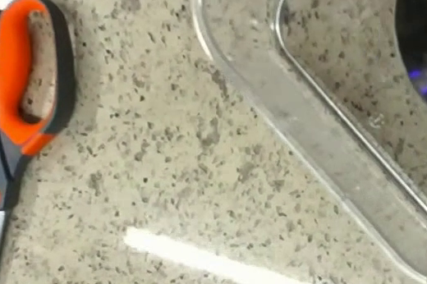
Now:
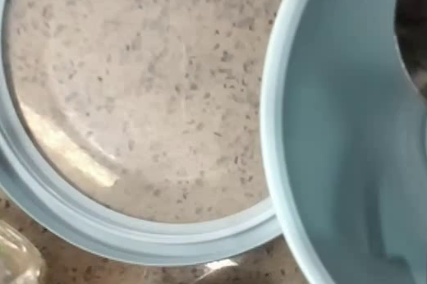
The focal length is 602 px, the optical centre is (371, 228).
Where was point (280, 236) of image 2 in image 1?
out of view
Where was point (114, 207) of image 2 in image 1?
out of view
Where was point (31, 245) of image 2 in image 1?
out of view
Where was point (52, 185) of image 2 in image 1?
out of view
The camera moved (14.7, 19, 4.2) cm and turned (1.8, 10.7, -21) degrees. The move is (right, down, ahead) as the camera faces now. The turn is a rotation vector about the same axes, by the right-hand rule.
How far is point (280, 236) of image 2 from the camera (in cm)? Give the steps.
In image 1: out of view, so can't triangulate
Depth ≈ 26.9 cm
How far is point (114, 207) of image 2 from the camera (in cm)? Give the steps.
In image 1: out of view, so can't triangulate
Depth ≈ 27.2 cm
